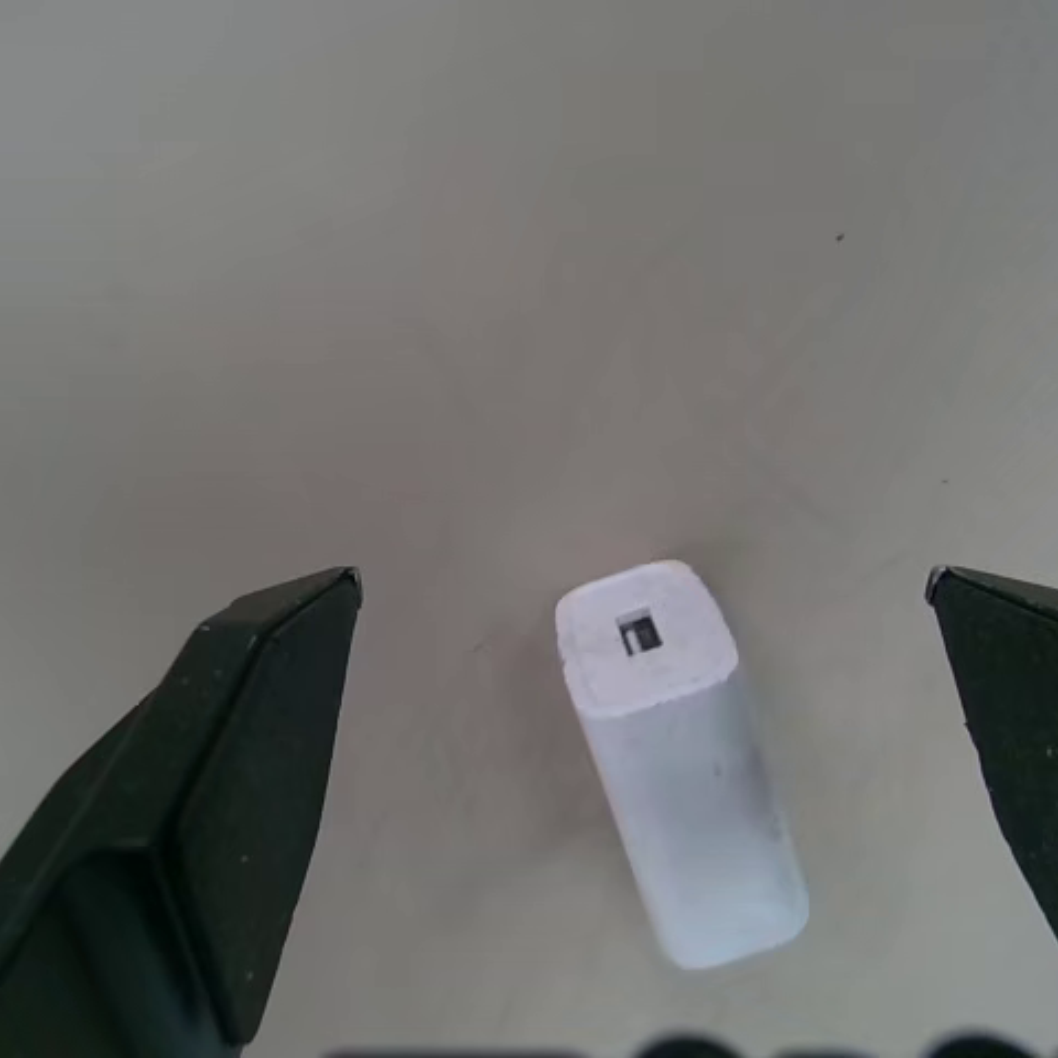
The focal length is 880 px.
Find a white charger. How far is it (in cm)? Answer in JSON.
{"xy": [646, 651], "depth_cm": 12.2}
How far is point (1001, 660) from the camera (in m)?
0.089
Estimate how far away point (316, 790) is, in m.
0.087
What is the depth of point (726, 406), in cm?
13.5
